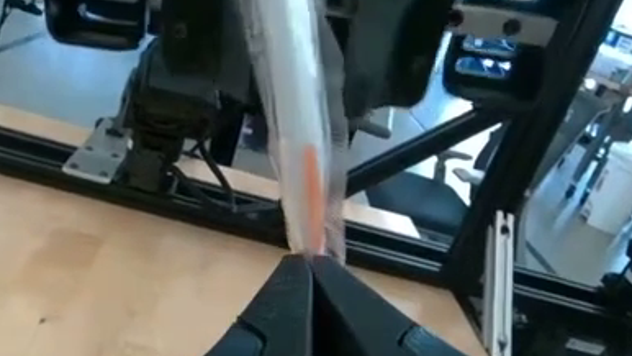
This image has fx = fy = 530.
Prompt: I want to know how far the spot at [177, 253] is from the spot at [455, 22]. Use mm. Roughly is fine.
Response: Roughly 370 mm

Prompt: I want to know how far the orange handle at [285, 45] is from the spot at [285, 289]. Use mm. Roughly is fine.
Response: Roughly 58 mm

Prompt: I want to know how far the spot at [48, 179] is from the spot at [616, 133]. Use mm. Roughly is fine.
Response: Roughly 4276 mm

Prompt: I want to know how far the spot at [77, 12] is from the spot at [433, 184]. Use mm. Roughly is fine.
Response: Roughly 2068 mm

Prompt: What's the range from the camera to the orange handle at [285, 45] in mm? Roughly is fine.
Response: Roughly 120 mm

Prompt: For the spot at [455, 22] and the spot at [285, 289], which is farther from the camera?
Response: The spot at [455, 22]

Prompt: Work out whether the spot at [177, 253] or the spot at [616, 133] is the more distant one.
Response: The spot at [616, 133]

